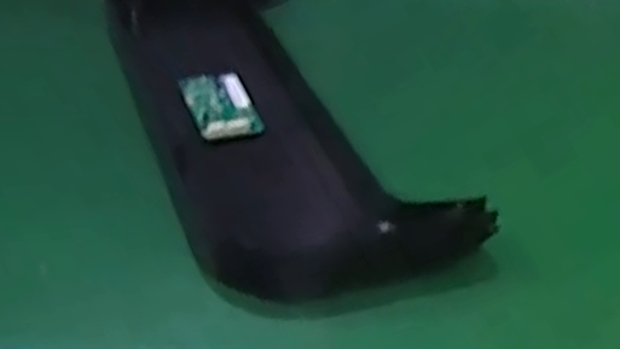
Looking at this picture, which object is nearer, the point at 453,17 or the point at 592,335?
the point at 592,335

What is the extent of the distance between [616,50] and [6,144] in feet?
2.38

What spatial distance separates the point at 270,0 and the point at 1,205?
363mm

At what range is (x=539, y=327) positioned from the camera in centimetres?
99.4

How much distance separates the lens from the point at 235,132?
0.74 meters

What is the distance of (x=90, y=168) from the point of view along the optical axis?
882 millimetres

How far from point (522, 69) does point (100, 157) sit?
590 millimetres

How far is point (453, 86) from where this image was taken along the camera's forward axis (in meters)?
1.26

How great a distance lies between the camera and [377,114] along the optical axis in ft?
4.34

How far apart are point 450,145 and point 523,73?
213 mm

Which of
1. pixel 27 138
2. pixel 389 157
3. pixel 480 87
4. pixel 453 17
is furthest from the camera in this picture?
pixel 389 157

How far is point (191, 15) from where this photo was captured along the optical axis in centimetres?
96.1

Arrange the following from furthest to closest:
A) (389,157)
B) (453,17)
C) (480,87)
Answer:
(389,157), (480,87), (453,17)

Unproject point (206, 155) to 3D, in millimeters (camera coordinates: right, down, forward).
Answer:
(-83, -15, 738)

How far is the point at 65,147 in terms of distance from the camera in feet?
3.02

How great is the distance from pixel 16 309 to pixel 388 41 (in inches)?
21.99

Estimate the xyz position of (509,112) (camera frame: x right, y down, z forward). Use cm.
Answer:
(27.4, -8.5, 126.7)

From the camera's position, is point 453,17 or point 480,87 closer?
point 453,17

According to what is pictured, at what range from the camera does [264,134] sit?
28.84 inches

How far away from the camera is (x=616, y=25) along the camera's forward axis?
1107 mm

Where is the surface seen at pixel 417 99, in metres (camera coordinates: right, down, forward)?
(0.153, -0.106, 1.314)

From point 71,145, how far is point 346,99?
1.670 feet

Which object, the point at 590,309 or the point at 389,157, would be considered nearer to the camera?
the point at 590,309
